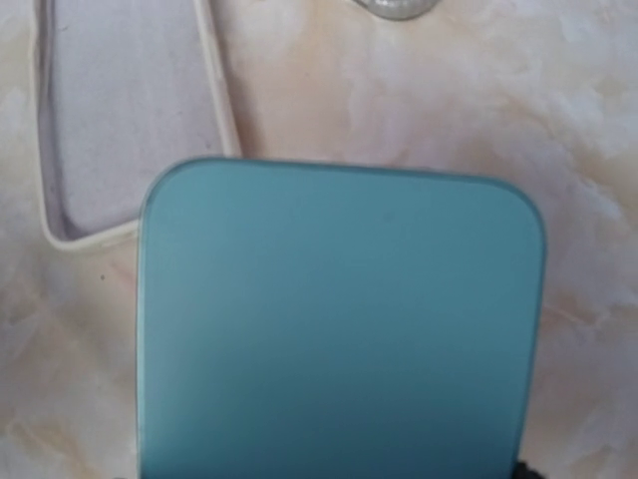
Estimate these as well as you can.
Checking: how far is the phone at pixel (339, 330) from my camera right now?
3 in.
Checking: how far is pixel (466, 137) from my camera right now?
6 in.
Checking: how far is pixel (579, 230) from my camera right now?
6 in.
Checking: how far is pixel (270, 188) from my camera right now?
3 in.
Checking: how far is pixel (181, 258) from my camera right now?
3 in.
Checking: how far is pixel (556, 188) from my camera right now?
6 in.
